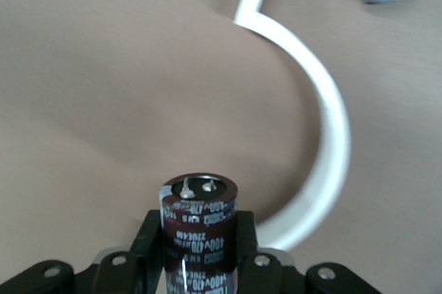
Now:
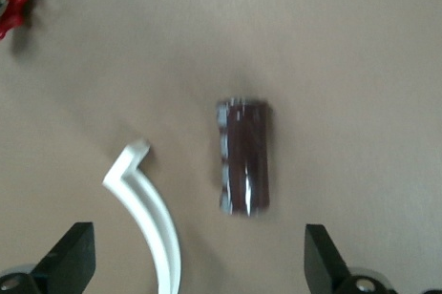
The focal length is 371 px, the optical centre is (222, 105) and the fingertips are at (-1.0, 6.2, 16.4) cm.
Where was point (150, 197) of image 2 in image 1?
[284, 29]
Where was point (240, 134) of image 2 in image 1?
out of view
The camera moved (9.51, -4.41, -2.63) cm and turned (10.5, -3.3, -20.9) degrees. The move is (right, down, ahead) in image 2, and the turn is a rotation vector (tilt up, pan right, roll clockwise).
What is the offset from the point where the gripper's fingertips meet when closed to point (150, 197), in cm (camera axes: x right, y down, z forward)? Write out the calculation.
Match in image 1: (284, 29)
Lens distortion: small
With the camera's turn undone = (284, 29) rotated by (-10.5, 3.3, 20.9) degrees = (316, 127)
Disparity in x = 316 - 150 = 166 px
Pixels from centre = 316 - 222 = 94 px
Depth = (focal length * move right - pixels from centre * move ahead) / disparity = (371 * 9.51 - 94 * (-2.63)) / 166 = (3528.21 - (-247.22)) / 166 = 3775.43 / 166 = 22.7 cm
Right of the camera = (x - centre x) * depth / focal length = (150 - 222) * 22.7 / 371 = -4.4 cm
Down from the camera = (y - centre y) * depth / focal length = (197 - 105) * 22.7 / 371 = 5.6 cm
Offset = (right, down, depth) - fingertips = (-4.4, 5.6, 22.7) - (-1.0, 6.2, 16.4) = (-3.4, -0.6, 6.3) cm
Between the fingers? no
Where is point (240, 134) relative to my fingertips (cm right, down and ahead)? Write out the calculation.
Match in image 1: out of view, so can't triangulate
Depth ≈ 19.9 cm
Right of the camera = (x - centre x) * depth / focal length = (240 - 222) * 19.9 / 371 = 1.0 cm
Down from the camera = (y - centre y) * depth / focal length = (134 - 105) * 19.9 / 371 = 1.6 cm
Offset = (right, down, depth) - fingertips = (1.0, 1.6, 19.9) - (-1.0, 6.2, 16.4) = (2.0, -4.6, 3.5) cm
Between the fingers? no
